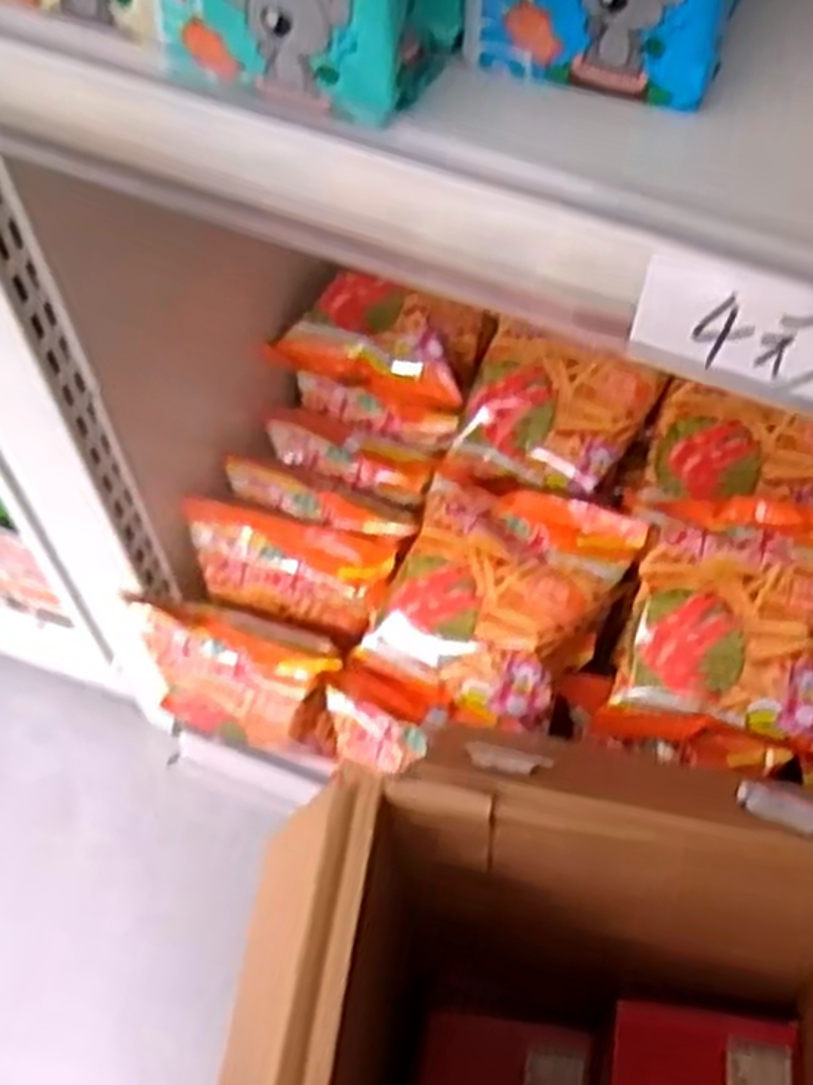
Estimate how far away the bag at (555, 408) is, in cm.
73.1
